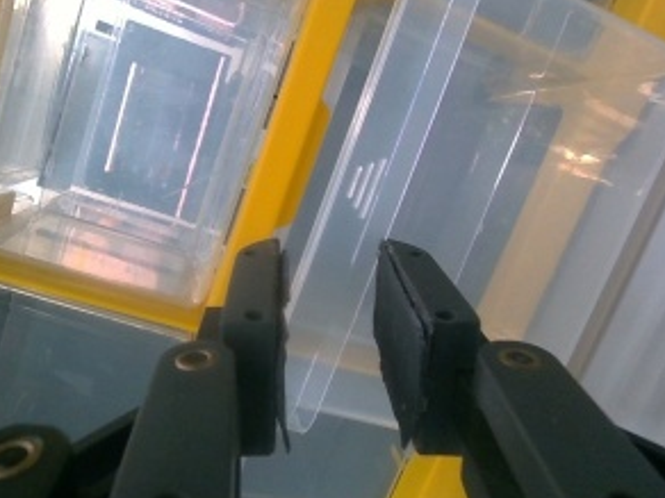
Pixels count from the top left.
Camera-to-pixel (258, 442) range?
Estimated at 74 millimeters.
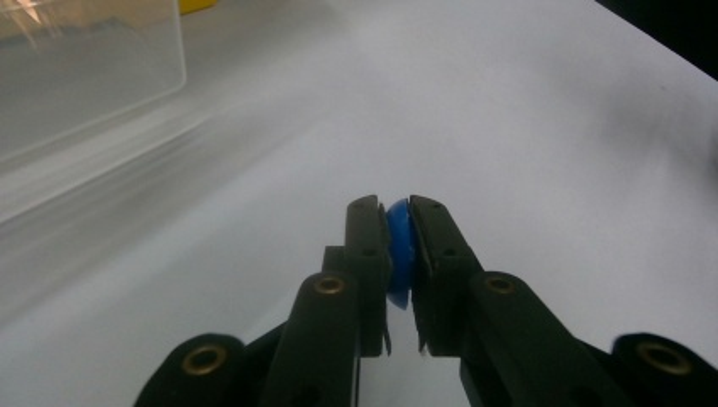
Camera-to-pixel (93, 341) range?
Estimated at 119 millimeters.
